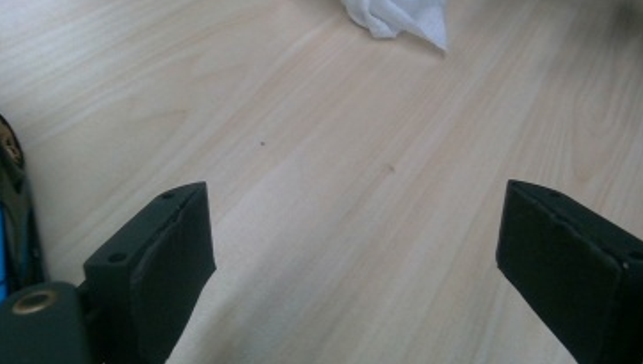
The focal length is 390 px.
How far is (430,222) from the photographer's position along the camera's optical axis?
166 mm

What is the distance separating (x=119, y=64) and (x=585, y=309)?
19.6 centimetres

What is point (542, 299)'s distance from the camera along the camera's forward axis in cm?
7.6

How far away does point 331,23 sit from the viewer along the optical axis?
0.22m

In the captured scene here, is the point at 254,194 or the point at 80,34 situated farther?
the point at 80,34

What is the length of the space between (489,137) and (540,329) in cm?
9.4

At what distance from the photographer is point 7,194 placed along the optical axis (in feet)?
0.39

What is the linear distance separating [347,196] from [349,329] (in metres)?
0.05

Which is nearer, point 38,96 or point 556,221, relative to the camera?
point 556,221

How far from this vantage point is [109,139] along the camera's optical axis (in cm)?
15.8

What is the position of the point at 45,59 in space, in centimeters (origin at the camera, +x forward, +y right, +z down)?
(17.3, -12.6, -5.6)

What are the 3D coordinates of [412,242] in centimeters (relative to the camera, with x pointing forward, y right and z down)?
(15.9, 3.8, 2.5)

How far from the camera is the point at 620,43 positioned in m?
0.27

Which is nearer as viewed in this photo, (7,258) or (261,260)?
(7,258)

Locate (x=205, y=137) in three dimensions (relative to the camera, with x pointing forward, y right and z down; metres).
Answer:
(0.167, -0.051, -0.019)

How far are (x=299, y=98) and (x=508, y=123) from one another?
11.3 centimetres

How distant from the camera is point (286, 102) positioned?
0.19 metres

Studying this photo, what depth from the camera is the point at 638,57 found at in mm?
266

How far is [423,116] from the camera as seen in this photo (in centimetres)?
19.7

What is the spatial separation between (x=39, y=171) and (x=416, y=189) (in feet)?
0.50

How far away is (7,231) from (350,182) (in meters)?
0.12

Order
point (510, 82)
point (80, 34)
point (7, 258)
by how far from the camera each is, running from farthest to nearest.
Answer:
point (510, 82) > point (80, 34) > point (7, 258)

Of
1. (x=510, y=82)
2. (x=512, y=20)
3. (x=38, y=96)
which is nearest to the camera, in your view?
(x=38, y=96)
